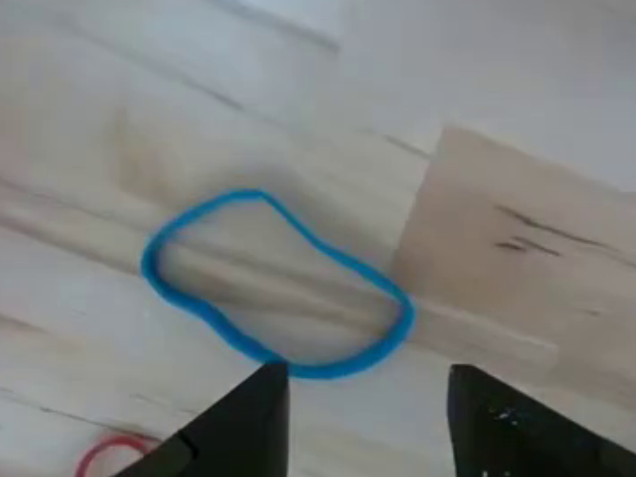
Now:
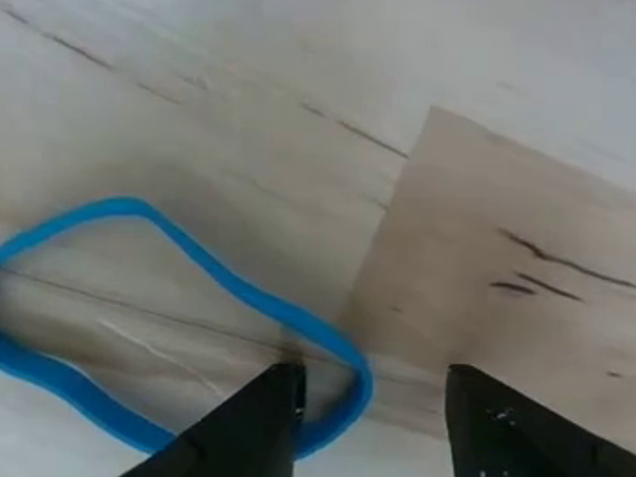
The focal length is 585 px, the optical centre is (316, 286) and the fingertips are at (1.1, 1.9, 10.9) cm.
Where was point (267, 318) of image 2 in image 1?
[341, 269]
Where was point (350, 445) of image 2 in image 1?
[396, 364]
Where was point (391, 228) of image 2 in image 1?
[422, 206]
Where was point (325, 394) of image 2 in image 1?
[378, 324]
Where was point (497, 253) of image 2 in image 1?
[497, 222]
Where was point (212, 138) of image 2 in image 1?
[306, 150]
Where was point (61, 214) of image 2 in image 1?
[207, 201]
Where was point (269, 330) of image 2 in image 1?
[343, 278]
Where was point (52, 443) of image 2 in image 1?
[199, 358]
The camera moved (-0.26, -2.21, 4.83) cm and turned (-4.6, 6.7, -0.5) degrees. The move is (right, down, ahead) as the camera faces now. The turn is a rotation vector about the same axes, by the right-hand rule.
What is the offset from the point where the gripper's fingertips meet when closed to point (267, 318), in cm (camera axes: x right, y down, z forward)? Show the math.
In image 1: (341, 269)
Lens distortion: small
Without the rotation = (341, 269) rotated by (4.6, -6.7, 0.5) degrees = (273, 222)
Disparity in y = 222 - 318 = -96 px
Pixels from centre = 222 - 286 = -64 px
Depth = (focal length · move down - pixels from centre · move ahead) / disparity = (585 · (-2.21) - (-64) · 4.83) / (-96) = (-1292.85 - (-309.12)) / (-96) = -983.73 / (-96) = 10.2 cm
Right of the camera = (x - centre x) · depth / focal length = (267 - 316) · 10.2 / 585 = -0.9 cm
Down from the camera = (y - centre y) · depth / focal length = (318 - 286) · 10.2 / 585 = 0.6 cm
From the fingertips = (right, down, depth) - fingertips = (-0.9, 0.6, 10.2) - (1.1, 1.9, 10.9) = (-2.0, -1.3, -0.7) cm
Between the fingers? maybe
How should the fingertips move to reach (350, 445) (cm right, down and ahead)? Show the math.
In image 1: (396, 364)
Lens distortion: small
Without the rotation = (396, 364) rotated by (4.6, -6.7, 0.5) degrees = (326, 316)
Disparity in y = 316 - 445 = -129 px
Pixels from centre = 316 - 286 = 30 px
Depth = (focal length · move down - pixels from centre · move ahead) / disparity = (585 · (-2.21) - 30 · 4.83) / (-129) = (-1292.85 - 144.9) / (-129) = -1437.75 / (-129) = 11.1 cm
Right of the camera = (x - centre x) · depth / focal length = (350 - 316) · 11.1 / 585 = 0.6 cm
Down from the camera = (y - centre y) · depth / focal length = (445 - 286) · 11.1 / 585 = 3.0 cm
From the fingertips = (right, down, depth) - fingertips = (0.6, 3.0, 11.1) - (1.1, 1.9, 10.9) = (-0.5, 1.1, 0.2) cm
Between the fingers? maybe
